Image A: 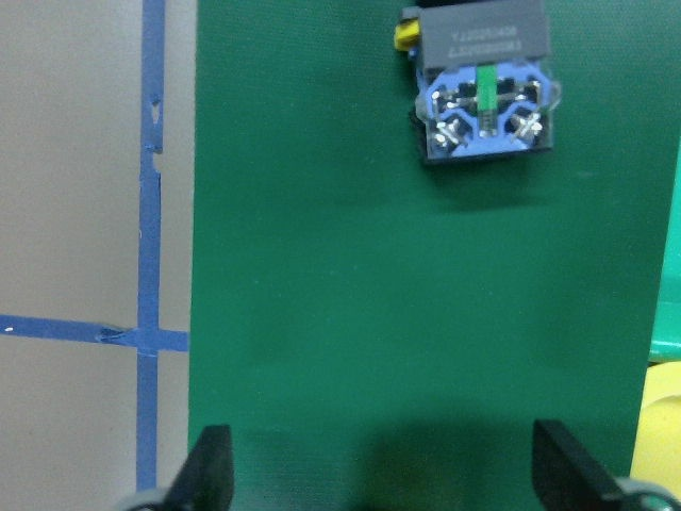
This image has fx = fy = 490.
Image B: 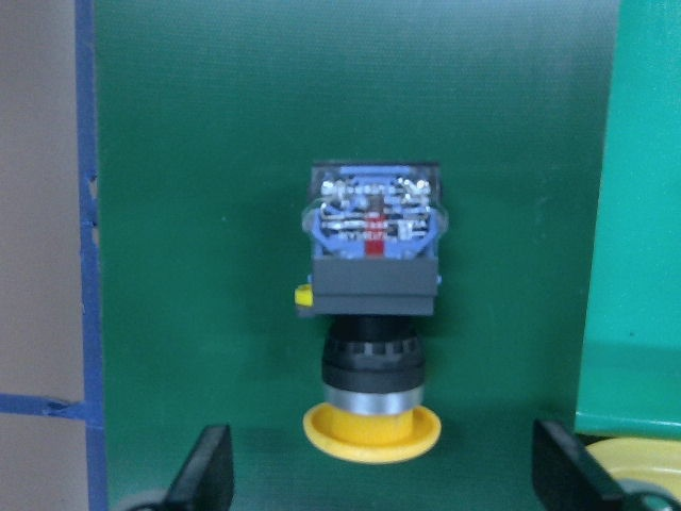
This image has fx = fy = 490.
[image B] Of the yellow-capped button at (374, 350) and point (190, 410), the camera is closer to the yellow-capped button at (374, 350).
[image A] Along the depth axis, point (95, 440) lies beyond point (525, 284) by nine centimetres.
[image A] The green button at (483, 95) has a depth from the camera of thirteen centimetres.
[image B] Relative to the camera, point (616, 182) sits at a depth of twenty-one centimetres.
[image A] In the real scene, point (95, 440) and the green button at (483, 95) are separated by twenty-four centimetres, point to point.
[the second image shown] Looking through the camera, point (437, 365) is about fifteen centimetres away.
